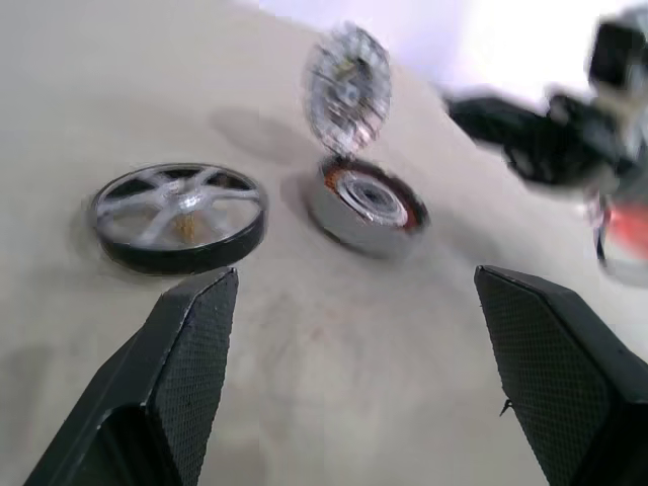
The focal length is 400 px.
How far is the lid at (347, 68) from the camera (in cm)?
27.6
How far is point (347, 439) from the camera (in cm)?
16.5
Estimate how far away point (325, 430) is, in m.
0.163
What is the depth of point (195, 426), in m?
0.073
